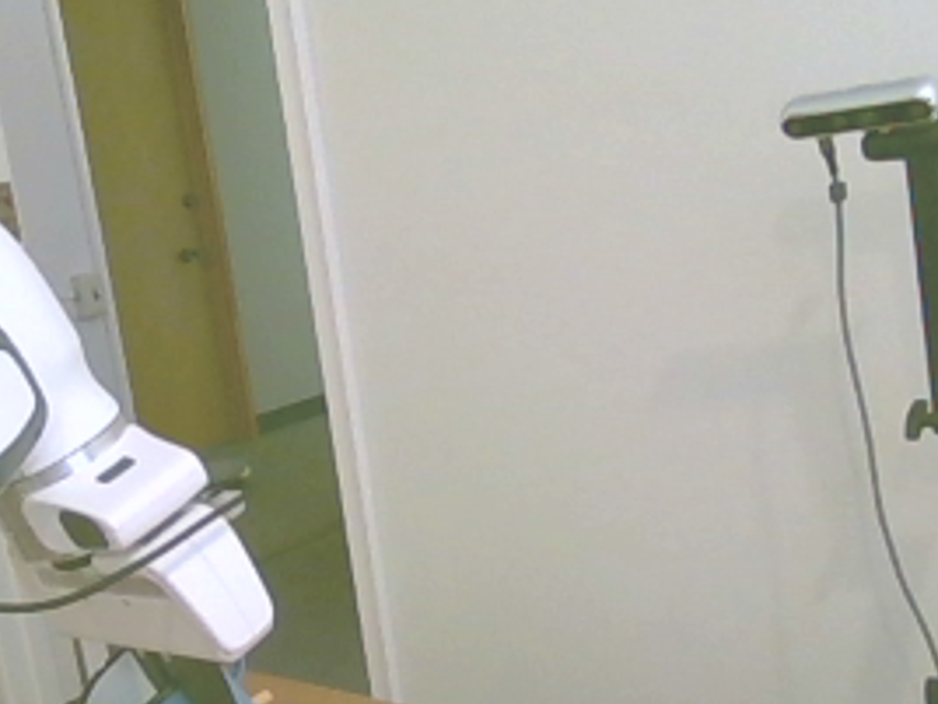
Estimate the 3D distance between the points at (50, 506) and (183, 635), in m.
0.097
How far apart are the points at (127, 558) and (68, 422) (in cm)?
7.7
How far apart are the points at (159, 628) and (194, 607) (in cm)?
6.2
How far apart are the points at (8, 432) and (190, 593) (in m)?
0.119
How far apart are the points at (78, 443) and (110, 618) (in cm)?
12.2
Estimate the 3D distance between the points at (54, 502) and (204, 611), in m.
0.095
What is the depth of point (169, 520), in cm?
70.5
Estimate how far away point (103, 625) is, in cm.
80.0
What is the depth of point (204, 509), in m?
0.710
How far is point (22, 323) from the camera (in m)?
0.690
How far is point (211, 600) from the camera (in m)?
0.699
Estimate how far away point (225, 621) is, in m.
0.703
